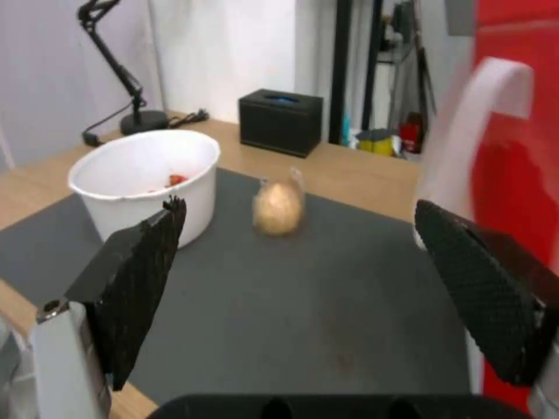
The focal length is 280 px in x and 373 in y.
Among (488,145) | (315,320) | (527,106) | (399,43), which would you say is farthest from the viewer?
(399,43)

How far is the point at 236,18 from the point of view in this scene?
0.821m

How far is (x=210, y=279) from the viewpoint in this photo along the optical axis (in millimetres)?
410

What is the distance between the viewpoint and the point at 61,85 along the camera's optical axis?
1136 millimetres

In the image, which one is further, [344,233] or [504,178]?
[344,233]

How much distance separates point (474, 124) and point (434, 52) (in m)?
2.777

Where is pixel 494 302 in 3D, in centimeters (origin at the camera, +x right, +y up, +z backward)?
(6.2, -2.1, -8.1)

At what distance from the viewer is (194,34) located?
0.903m

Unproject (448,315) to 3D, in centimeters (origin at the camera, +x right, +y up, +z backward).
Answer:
(21.0, -10.1, -35.1)

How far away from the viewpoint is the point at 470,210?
207 mm

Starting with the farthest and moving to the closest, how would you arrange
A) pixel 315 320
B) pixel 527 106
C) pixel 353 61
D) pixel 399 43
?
pixel 399 43
pixel 353 61
pixel 315 320
pixel 527 106

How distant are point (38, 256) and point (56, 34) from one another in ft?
3.188

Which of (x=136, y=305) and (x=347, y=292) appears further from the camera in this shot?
(x=347, y=292)

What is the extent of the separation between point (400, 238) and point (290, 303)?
0.706 feet

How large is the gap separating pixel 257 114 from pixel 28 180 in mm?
554

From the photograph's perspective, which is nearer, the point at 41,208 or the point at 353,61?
the point at 41,208

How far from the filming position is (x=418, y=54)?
7.529 feet

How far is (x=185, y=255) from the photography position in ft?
1.476

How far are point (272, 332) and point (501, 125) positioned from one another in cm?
27.0

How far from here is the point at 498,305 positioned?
0.080 m

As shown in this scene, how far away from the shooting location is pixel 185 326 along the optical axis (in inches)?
13.87

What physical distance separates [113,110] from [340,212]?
1083mm

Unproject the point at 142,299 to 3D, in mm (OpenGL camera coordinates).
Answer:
(-44, -22, -89)
